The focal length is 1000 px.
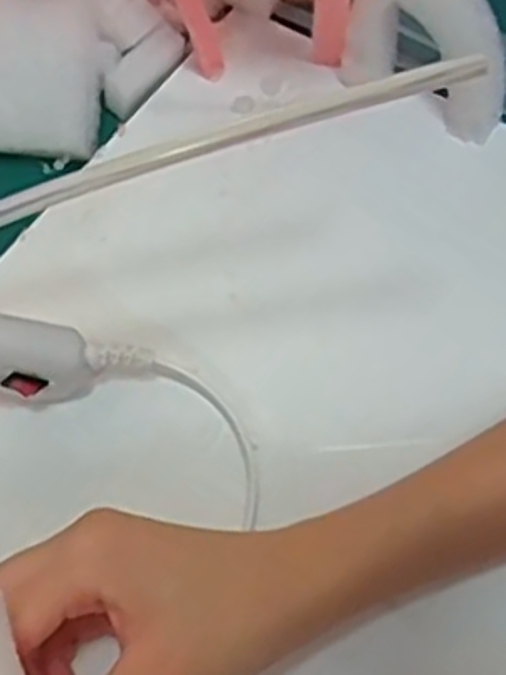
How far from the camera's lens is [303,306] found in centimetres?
41.2

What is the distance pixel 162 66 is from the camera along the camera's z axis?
0.47m

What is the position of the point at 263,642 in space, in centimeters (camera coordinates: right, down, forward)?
(0.3, 9.0, 30.2)

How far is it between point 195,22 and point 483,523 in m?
0.26

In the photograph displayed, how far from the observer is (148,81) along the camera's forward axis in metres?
0.46

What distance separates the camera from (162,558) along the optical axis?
1.016 ft

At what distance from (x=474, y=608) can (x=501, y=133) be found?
20.9 centimetres

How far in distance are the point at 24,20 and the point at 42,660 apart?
27.0 cm

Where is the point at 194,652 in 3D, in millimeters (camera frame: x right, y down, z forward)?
(-17, 92, 298)

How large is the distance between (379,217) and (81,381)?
0.478 feet

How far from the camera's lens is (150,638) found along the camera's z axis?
298 mm

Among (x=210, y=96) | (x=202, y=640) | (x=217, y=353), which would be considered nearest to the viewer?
(x=202, y=640)

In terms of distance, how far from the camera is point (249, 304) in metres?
0.41

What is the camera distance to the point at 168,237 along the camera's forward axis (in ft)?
1.40

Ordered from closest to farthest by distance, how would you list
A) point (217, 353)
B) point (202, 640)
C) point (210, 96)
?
point (202, 640)
point (217, 353)
point (210, 96)

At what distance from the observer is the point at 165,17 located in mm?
466

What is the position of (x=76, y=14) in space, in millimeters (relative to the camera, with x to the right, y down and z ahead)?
(-80, -147, 445)

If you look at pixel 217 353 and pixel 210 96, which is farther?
pixel 210 96

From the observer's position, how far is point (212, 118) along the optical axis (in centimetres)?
46.3

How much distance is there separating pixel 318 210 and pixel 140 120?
0.322 feet

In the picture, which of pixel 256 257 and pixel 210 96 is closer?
pixel 256 257

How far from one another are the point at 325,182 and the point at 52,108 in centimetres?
12.7

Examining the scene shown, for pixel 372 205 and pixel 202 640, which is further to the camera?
pixel 372 205
